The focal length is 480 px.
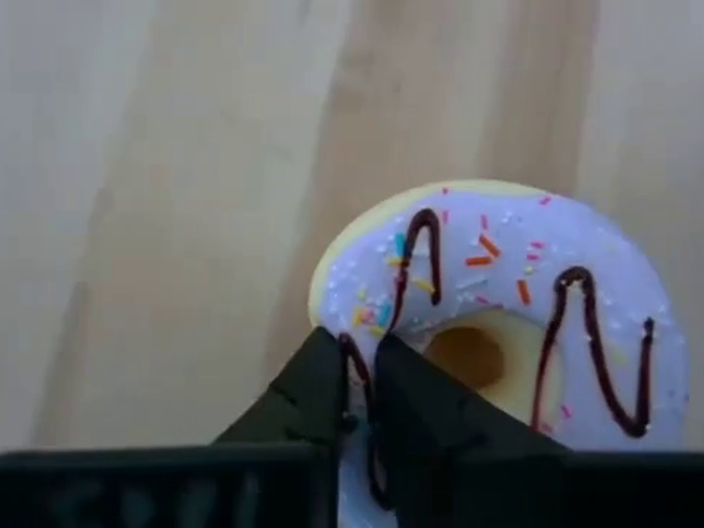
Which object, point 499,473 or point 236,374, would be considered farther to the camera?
point 236,374

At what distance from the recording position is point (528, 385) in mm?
107

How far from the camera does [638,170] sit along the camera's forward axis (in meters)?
0.146

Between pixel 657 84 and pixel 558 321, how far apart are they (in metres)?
0.093

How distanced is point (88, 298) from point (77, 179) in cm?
2.7

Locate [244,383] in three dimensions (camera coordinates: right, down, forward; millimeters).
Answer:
(-26, 29, 112)

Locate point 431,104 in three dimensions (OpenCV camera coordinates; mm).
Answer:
(21, -43, 129)

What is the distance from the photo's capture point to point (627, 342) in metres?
0.104

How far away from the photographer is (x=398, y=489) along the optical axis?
79 mm

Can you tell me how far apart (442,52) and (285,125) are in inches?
1.92

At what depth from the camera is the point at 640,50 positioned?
0.149 meters

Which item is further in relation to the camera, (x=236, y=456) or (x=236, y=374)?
(x=236, y=374)

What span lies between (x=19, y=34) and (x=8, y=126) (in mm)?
22

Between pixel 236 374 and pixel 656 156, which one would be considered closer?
pixel 236 374

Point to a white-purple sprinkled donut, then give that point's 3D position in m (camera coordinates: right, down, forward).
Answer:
(534, 294), at (0.039, 0.006, 0.105)

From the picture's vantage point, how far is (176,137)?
110 millimetres

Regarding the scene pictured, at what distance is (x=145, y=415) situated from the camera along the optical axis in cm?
10.5

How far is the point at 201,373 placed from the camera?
0.109 metres
